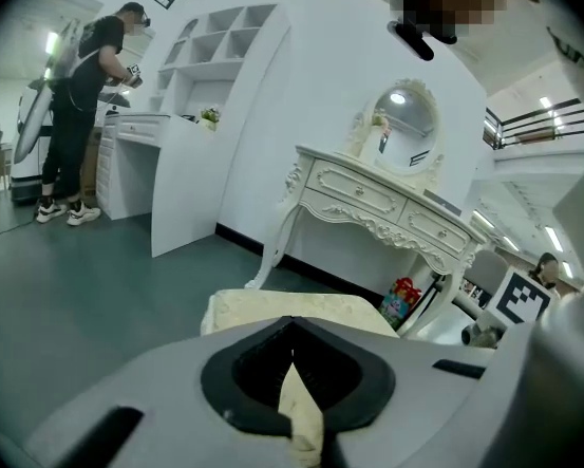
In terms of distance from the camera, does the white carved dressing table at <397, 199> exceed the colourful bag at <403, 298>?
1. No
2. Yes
1
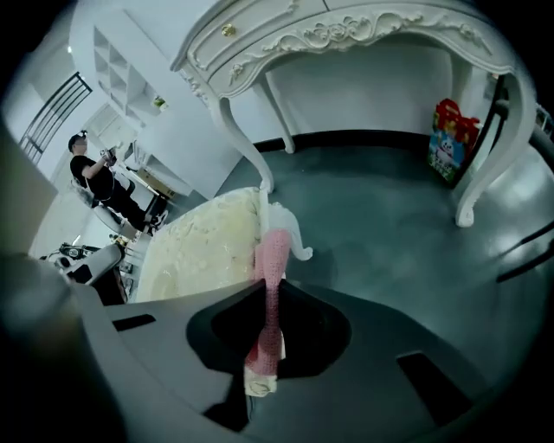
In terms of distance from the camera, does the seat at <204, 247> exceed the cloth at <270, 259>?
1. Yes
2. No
1
